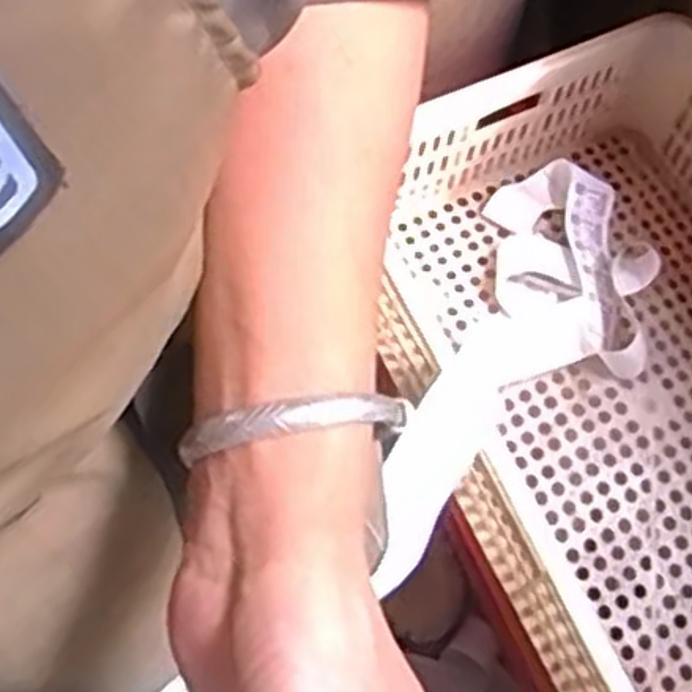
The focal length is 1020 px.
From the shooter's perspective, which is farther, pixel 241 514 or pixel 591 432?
pixel 591 432

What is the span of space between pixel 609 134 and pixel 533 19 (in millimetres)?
287

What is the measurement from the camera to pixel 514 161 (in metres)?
0.987

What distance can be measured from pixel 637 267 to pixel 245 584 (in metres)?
0.742

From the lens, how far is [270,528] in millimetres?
271

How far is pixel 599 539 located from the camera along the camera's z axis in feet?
2.845

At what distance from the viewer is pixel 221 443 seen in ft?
0.928

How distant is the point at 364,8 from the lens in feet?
0.910

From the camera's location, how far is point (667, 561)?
0.860 metres

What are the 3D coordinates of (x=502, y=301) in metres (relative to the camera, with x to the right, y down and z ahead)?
(0.145, -0.043, 0.941)

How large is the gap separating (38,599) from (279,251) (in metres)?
0.145

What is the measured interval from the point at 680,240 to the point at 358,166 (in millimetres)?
768

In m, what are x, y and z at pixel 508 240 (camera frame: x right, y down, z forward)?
(0.156, -0.102, 0.963)

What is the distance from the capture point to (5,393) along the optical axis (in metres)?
0.210

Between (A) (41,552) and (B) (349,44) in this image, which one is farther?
(A) (41,552)

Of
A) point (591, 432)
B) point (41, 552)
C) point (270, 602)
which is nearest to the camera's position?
point (270, 602)

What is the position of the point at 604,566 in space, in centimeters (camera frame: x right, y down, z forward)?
(21.2, 17.6, 86.3)

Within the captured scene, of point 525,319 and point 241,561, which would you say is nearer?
point 241,561

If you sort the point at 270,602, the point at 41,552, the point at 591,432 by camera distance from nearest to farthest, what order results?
the point at 270,602 → the point at 41,552 → the point at 591,432

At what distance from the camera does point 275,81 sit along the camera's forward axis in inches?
10.91

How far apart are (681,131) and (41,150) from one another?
0.914 m

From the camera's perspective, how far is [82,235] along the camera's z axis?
0.640 ft

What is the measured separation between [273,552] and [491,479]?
1.857ft
